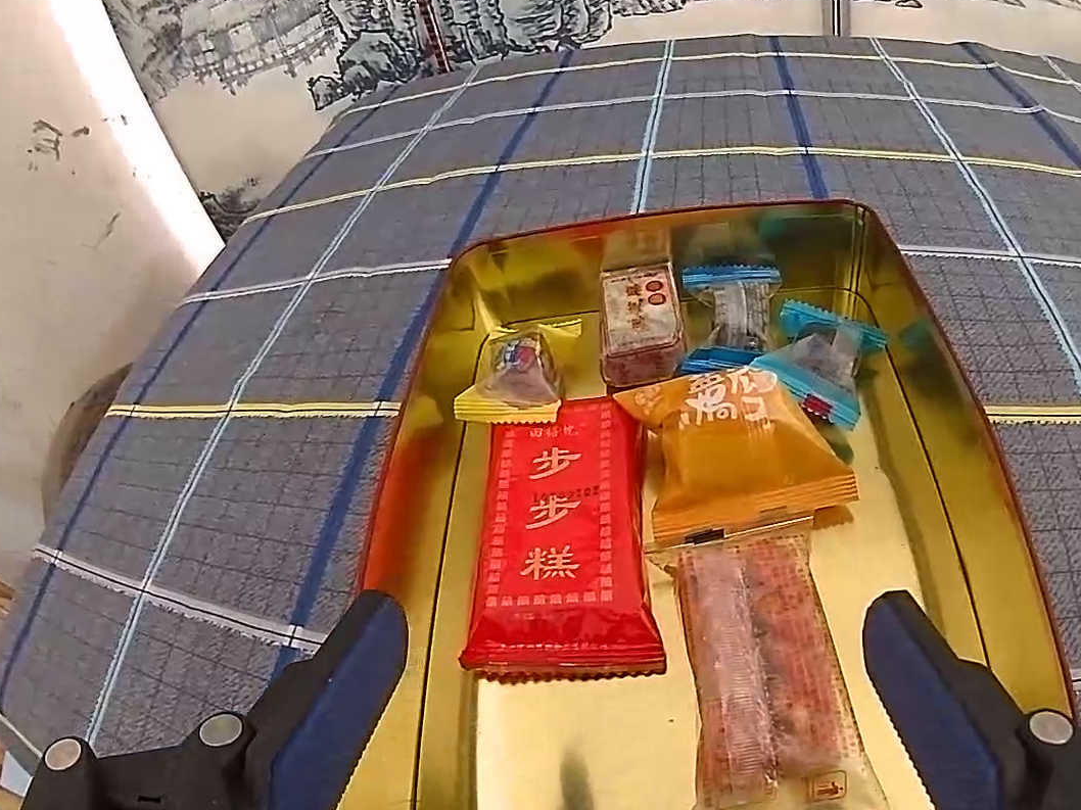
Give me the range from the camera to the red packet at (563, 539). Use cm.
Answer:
Approximately 19.9 centimeters.
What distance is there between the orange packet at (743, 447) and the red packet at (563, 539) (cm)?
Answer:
Approximately 6.4 centimeters.
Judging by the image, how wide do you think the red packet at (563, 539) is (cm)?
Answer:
Approximately 5.3 centimeters.
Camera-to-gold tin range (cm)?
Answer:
Approximately 18.6 centimeters.
